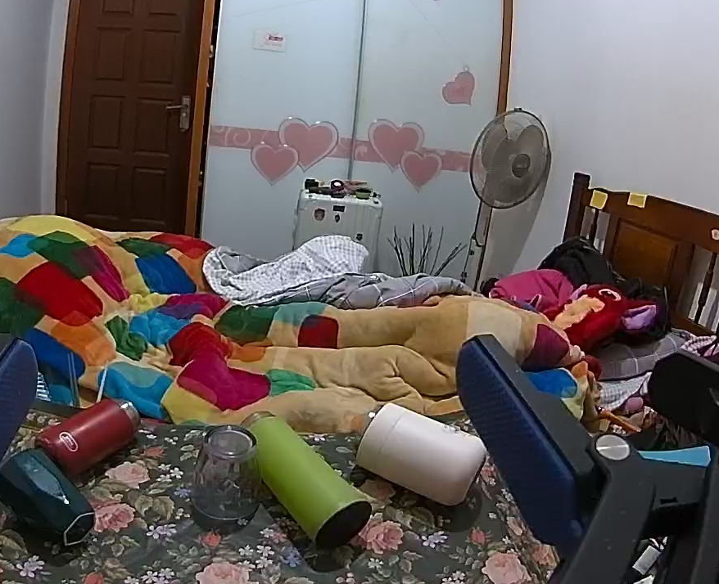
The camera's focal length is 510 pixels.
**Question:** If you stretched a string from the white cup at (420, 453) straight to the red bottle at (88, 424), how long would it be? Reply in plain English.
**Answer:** They're about 36.1 centimeters apart.

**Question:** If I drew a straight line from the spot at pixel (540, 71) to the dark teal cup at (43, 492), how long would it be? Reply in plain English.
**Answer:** Around 243.2 centimeters.

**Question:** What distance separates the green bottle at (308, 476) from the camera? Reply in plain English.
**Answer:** 49.0 centimeters, roughly.

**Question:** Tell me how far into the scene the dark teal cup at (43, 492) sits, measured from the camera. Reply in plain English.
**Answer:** Looks like 37.2 centimeters.

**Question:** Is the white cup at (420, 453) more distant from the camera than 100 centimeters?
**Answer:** Nope.

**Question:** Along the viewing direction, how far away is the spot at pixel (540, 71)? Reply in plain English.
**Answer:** I'd estimate 213.4 centimeters.

